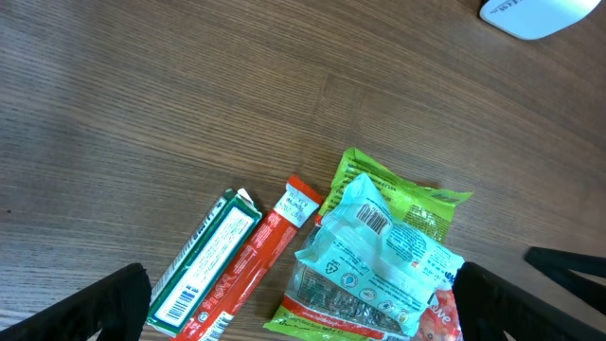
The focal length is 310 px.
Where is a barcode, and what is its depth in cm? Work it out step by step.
Position in the image: (371, 216)
Endpoints: (361, 208), (384, 226)
Span in pixels = √((384 − 361)² + (226 − 208)²) = 29 px
Physical span ≈ 2.1 cm
Distance from the camera = focal length × physical span / span in pixels = 310 × 2.1 / 29 = 22.4 cm
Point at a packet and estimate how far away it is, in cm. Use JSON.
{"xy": [263, 246], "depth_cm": 23.6}
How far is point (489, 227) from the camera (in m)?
0.330
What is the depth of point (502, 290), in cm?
7.4
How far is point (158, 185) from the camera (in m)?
0.219
